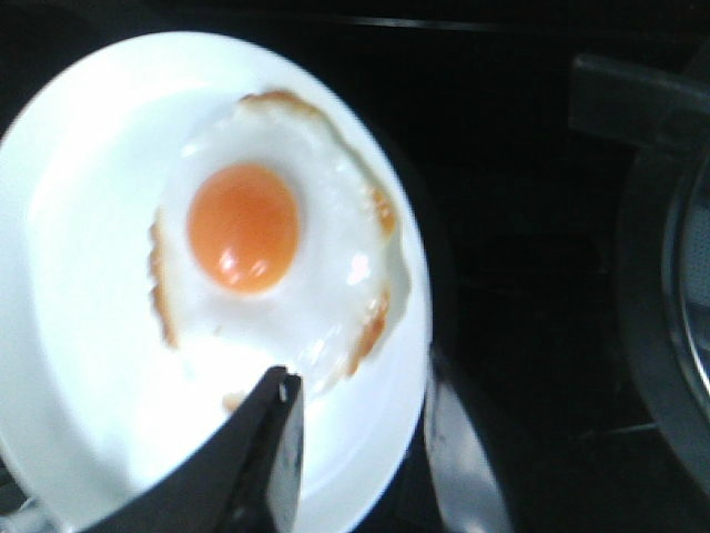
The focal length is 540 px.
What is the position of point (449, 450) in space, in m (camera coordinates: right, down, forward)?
(0.017, 0.033, 0.094)

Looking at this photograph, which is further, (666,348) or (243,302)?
(243,302)

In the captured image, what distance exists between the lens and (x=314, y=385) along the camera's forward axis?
178 mm

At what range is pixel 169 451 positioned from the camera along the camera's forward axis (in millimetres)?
213

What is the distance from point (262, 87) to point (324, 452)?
120 millimetres

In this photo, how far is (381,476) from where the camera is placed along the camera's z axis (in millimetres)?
157

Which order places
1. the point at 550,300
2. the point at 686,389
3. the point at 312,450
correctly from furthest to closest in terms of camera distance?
the point at 312,450 > the point at 550,300 > the point at 686,389

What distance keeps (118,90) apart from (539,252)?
0.153m

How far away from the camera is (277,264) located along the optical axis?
0.588 feet

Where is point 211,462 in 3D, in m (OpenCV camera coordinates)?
(-0.019, 0.028, 0.074)

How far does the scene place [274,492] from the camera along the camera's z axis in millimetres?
78

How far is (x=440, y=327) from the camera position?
0.175 meters

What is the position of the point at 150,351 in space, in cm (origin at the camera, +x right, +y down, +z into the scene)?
(-7.9, 3.8, 21.5)

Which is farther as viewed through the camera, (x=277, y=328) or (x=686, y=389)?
(x=277, y=328)

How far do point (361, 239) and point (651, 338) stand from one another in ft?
0.274

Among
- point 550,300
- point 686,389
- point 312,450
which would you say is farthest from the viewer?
point 312,450

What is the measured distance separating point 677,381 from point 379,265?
84 mm

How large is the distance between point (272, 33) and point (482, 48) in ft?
0.250

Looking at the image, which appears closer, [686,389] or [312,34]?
[686,389]

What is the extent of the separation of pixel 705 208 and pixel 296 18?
0.465 ft

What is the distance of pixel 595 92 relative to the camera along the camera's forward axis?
11.3cm

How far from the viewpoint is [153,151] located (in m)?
0.206

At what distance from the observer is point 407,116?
180 mm
